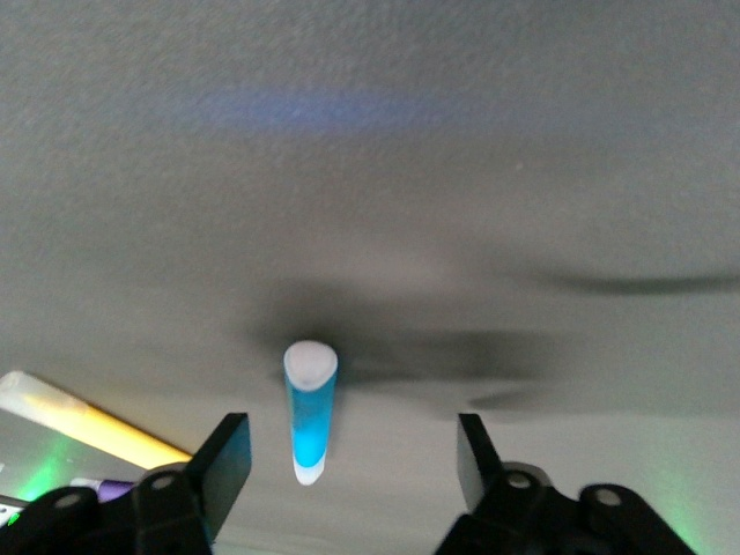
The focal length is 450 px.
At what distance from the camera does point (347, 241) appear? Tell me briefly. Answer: Depth: 0.089 m.
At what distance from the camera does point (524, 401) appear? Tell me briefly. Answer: Depth: 0.137 m.
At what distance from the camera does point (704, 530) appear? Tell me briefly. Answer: Depth: 0.232 m.
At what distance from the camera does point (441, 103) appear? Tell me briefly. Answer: Depth: 0.063 m.
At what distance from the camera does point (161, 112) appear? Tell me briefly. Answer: Depth: 0.070 m.
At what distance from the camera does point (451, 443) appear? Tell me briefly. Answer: Depth: 0.177 m.
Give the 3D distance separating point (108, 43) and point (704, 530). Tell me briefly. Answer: They're about 0.316 m apart.
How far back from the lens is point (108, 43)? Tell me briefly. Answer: It's about 0.062 m away.
